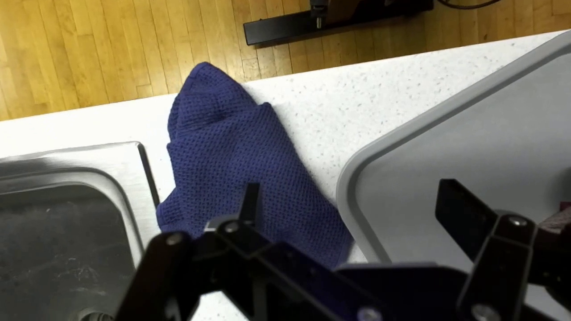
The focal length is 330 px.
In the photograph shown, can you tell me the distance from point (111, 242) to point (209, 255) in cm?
48.8

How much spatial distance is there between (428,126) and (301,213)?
0.148m

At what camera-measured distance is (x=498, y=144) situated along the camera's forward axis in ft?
1.055

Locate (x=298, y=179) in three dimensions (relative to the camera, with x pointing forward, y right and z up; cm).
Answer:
(31.6, 0.9, -2.2)

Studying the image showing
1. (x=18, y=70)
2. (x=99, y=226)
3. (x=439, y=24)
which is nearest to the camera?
(x=99, y=226)

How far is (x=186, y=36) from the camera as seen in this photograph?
1175 millimetres

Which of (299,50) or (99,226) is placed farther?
(299,50)

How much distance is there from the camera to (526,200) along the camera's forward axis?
1.079 ft

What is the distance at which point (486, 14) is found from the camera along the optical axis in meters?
1.097

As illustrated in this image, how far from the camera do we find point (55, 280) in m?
0.532

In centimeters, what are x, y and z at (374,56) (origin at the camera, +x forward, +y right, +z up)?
(114.4, 30.3, 35.1)

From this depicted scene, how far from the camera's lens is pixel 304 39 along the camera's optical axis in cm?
113.4

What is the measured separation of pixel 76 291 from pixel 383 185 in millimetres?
524

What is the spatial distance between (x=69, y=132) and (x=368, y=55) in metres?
1.001

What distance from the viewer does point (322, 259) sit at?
34.7 cm

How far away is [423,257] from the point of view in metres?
0.346

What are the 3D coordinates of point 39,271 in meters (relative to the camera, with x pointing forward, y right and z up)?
(0.531, -0.405, -0.188)

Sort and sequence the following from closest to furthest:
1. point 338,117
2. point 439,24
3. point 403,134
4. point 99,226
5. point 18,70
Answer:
point 403,134 < point 338,117 < point 99,226 < point 439,24 < point 18,70

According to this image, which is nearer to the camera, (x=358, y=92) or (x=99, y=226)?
(x=358, y=92)

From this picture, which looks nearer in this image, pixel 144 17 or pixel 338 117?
pixel 338 117

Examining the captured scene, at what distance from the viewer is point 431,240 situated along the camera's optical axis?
343 millimetres

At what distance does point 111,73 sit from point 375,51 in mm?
973

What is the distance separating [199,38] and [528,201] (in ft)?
3.673
